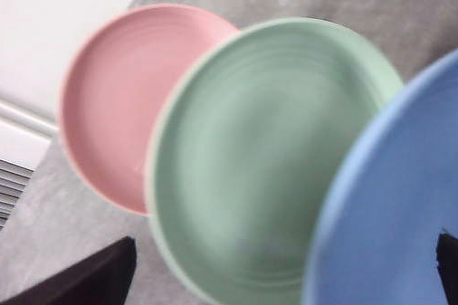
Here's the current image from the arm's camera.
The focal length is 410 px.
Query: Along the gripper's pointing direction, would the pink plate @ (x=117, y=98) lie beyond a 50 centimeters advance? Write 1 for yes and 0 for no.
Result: 0
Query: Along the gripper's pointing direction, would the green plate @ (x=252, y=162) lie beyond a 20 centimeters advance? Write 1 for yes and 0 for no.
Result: 0
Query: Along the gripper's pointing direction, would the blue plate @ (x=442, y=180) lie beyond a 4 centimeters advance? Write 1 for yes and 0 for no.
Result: 1
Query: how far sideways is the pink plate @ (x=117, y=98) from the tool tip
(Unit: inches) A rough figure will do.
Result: My estimate is 6 inches left.
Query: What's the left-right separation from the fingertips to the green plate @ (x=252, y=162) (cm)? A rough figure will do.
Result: 2 centimeters left, roughly.
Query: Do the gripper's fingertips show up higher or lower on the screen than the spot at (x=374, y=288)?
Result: In the frame, the gripper's fingertips appear higher than the spot at (x=374, y=288).
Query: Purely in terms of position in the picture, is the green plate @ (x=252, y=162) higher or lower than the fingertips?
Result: The green plate @ (x=252, y=162) is higher in the picture.
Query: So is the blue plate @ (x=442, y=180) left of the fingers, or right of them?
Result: That's right.
